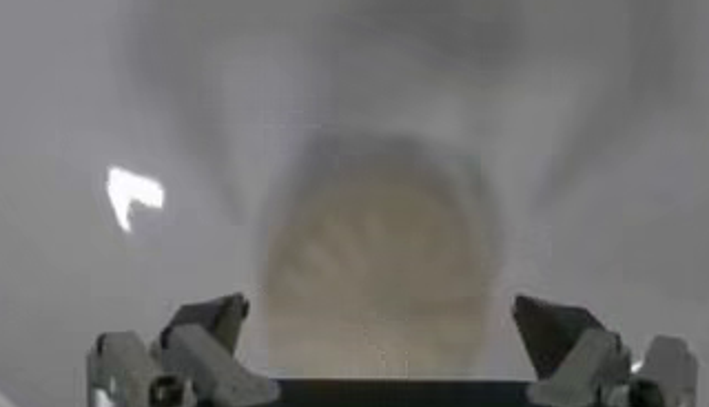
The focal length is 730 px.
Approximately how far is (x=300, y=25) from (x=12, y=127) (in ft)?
0.343

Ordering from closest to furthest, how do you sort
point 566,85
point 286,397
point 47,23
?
point 286,397
point 47,23
point 566,85

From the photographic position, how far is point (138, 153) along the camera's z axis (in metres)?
0.253

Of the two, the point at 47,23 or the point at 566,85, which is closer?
the point at 47,23

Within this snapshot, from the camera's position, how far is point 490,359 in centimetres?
27.7

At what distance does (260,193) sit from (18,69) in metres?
0.092

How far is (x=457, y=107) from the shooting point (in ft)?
0.861

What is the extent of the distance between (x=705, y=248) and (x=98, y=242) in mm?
228

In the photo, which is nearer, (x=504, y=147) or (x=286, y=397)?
(x=286, y=397)

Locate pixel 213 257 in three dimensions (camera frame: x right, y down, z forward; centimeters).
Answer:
(-5.1, 1.9, 26.3)

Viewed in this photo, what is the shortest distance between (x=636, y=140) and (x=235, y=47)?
152 millimetres

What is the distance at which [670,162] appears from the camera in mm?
274

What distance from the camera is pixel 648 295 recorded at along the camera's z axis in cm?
28.5

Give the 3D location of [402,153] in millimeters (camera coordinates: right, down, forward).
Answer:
(17, -18, 263)

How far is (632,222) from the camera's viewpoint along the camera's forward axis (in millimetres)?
278

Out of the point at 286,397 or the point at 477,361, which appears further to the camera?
the point at 477,361

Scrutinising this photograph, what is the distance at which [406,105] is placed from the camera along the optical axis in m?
0.260

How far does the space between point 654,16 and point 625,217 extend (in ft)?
0.248

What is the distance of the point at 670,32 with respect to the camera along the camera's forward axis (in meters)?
0.263

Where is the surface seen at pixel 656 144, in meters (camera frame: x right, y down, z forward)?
(0.114, -0.022, 0.272)

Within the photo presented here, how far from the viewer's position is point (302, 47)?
0.252 meters

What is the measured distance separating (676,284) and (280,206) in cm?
15.6

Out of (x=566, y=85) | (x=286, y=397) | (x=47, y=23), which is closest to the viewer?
(x=286, y=397)
